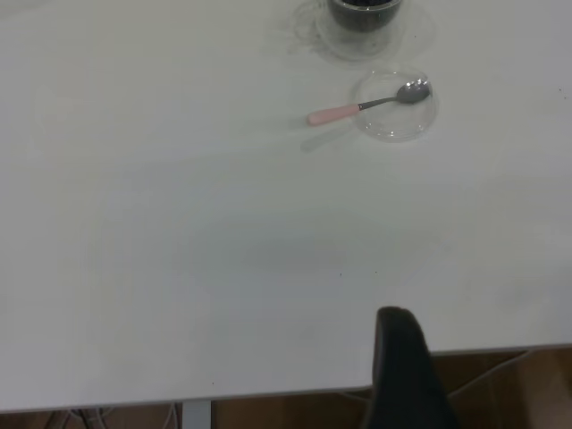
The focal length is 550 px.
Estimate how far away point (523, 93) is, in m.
0.57
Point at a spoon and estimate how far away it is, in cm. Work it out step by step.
Pixel: (414, 91)
Opposite edges: (309, 125), (429, 87)
Span in pixels = √((429 − 309)² + (125 − 87)²) = 126 px
Actual span ≈ 13.0 cm
Distance from the camera = focal length × actual span ÷ span in pixels = 550 × 13.0 ÷ 126 = 56.7 cm
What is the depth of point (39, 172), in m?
0.54
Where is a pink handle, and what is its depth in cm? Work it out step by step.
Pixel: (323, 116)
Opposite edges: (307, 121), (359, 106)
Span in pixels = √((359 − 307)² + (121 − 106)²) = 54 px
Actual span ≈ 5.5 cm
Distance from the camera = focal length × actual span ÷ span in pixels = 550 × 5.5 ÷ 54 = 56.0 cm
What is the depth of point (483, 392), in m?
1.16
